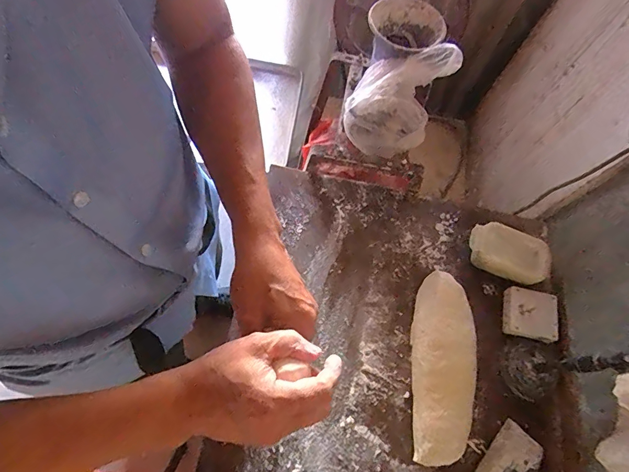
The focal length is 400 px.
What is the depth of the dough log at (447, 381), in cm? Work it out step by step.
Endpoints: (443, 271), (443, 466)
Physical size ≈ 33.1 cm
Size in pixels = 466 - 271 = 195 px
Depth = focal length * physical size / size in pixels = 400 * 33.1 / 195 = 67.9 cm
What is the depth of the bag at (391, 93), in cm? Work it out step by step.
Endpoints: (444, 42), (385, 158)
Physical size ≈ 22.6 cm
Size in pixels = sqrt((444 - 385)^2 + (158 - 42)^2) = 130 px
Depth = focal length * physical size / size in pixels = 400 * 22.6 / 130 = 69.5 cm
